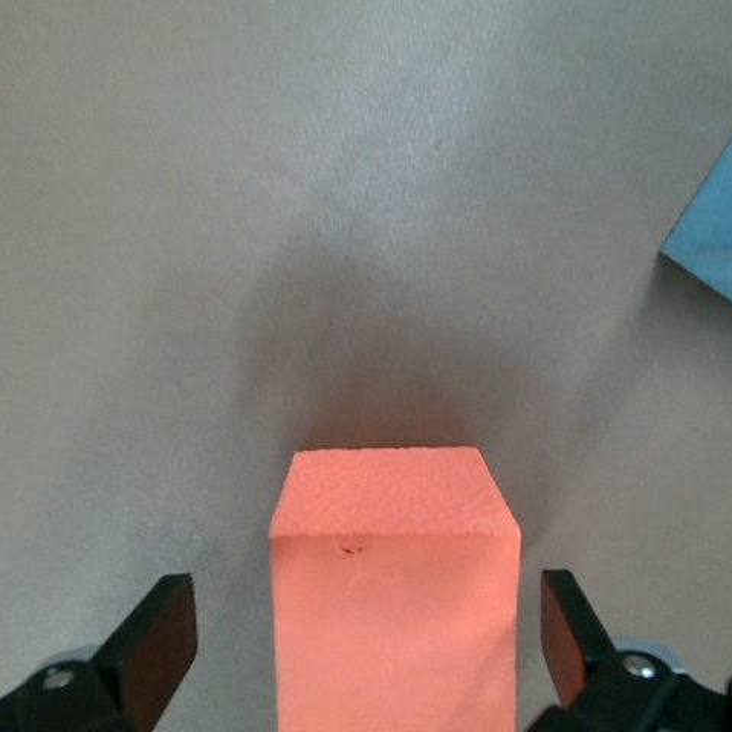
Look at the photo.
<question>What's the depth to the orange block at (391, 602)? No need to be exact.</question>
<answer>Relative to the camera, the orange block at (391, 602) sits at a depth of 139 millimetres.</answer>
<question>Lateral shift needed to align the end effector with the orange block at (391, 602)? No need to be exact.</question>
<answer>Relative to the jaws, the side-to-side position of the orange block at (391, 602) is 7 millimetres right.</answer>
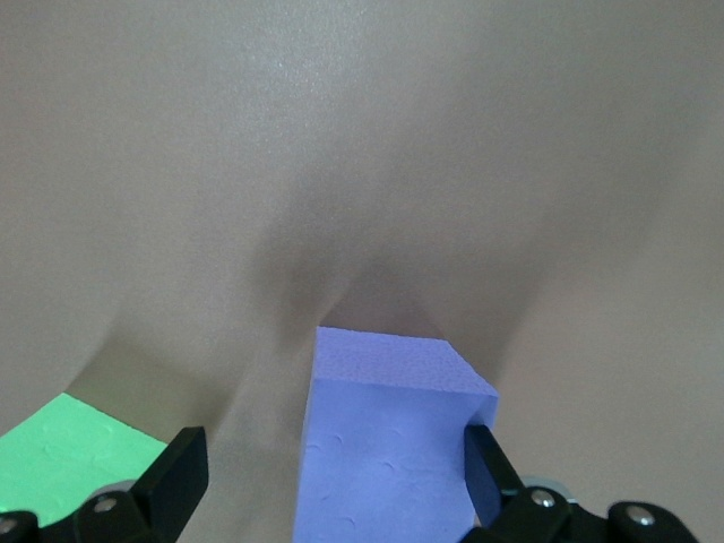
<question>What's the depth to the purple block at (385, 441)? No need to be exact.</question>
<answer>Relative to the camera, the purple block at (385, 441) sits at a depth of 138 millimetres.</answer>
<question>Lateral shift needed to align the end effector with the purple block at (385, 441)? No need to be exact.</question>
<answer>Relative to the jaws, the side-to-side position of the purple block at (385, 441) is 17 millimetres right.</answer>
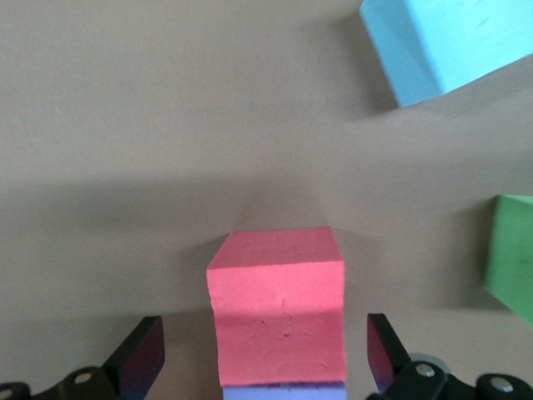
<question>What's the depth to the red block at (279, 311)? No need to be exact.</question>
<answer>Relative to the camera, the red block at (279, 311) sits at a depth of 152 millimetres.</answer>
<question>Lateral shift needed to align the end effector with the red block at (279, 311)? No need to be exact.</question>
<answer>Relative to the jaws, the side-to-side position of the red block at (279, 311) is 7 millimetres right.</answer>
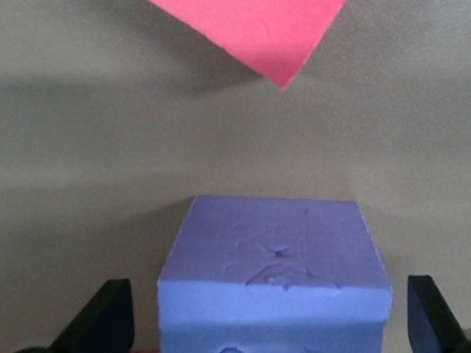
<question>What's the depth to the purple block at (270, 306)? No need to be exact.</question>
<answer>Relative to the camera, the purple block at (270, 306) sits at a depth of 118 millimetres.</answer>
